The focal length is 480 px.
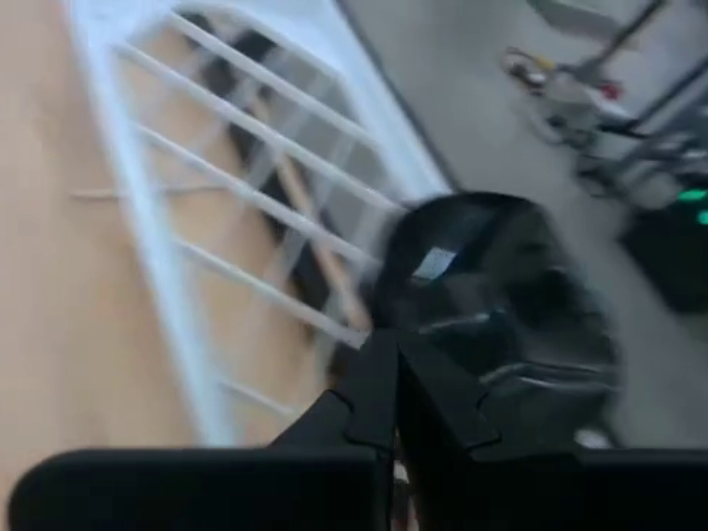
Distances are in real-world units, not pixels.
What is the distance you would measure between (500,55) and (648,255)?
55.94 inches

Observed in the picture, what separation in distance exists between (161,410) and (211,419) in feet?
0.495

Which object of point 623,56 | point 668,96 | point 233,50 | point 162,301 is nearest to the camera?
point 162,301

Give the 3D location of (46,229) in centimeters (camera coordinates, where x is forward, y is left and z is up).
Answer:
(28.5, 18.7, 2.2)

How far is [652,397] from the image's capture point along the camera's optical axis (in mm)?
1745

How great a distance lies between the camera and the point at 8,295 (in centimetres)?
25.6

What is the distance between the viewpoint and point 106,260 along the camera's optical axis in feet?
0.957

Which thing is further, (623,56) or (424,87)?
(623,56)

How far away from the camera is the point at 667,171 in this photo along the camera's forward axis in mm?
2260

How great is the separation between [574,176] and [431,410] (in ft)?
8.519

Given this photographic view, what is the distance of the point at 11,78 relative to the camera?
0.329m

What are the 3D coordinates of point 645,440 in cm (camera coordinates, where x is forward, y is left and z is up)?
(161.2, -98.8, -59.3)

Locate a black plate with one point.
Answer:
[488,295]

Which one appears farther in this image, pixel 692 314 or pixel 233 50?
pixel 692 314

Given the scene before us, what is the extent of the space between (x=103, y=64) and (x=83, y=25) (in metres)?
0.020

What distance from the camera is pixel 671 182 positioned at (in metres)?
2.235

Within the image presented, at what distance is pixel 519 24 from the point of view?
3190 millimetres

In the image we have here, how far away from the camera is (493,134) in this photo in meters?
2.260
